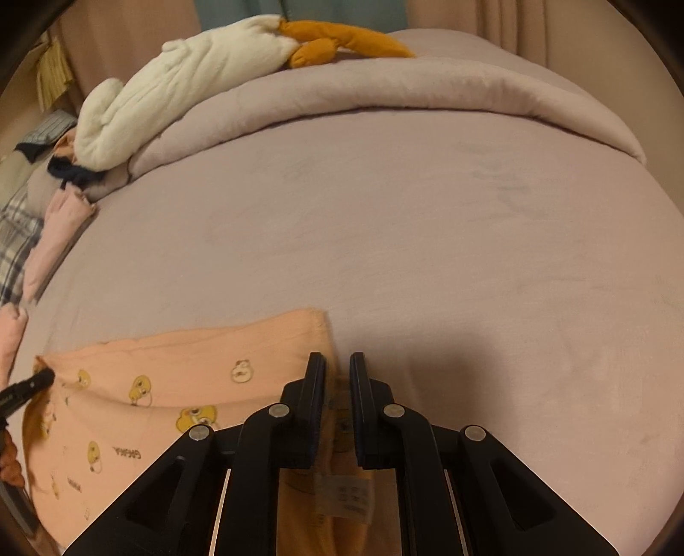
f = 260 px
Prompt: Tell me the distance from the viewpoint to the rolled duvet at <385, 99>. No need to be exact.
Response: Around 30 cm.

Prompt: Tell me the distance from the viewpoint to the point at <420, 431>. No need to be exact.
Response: Around 7 cm.

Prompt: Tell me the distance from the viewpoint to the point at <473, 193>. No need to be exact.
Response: Around 20 cm.

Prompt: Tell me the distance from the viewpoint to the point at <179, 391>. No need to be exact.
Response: Around 14 cm.

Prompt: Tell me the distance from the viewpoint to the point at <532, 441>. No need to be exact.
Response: Around 10 cm.

